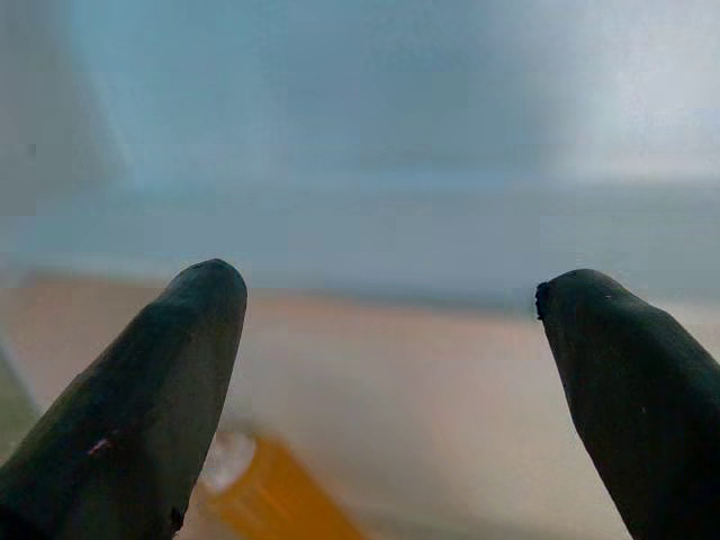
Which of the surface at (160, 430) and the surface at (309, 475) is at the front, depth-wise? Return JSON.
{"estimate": "surface at (160, 430)"}
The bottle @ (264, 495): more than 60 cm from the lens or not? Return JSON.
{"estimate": false}
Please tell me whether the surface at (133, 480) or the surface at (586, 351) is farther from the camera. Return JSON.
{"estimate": "surface at (586, 351)"}
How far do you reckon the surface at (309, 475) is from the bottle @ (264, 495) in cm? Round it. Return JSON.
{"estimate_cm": 3}
